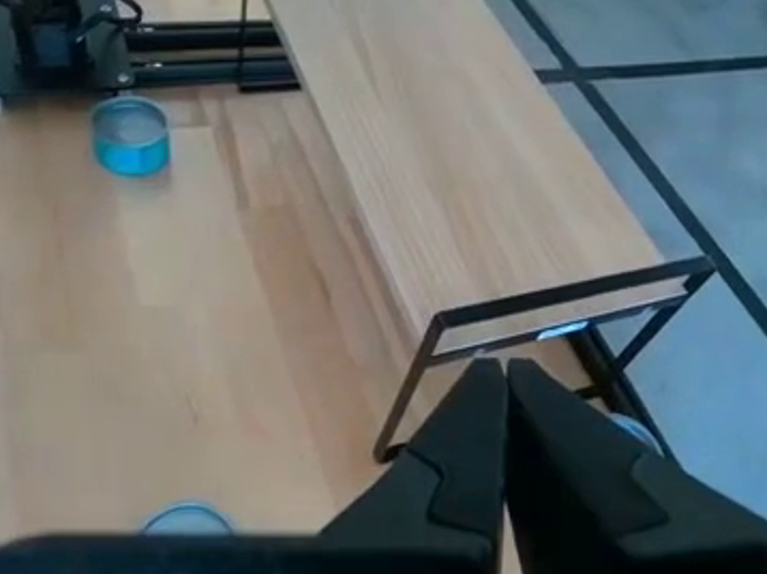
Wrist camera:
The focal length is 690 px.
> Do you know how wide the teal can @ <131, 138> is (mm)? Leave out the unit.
60
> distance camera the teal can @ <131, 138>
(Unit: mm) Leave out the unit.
579
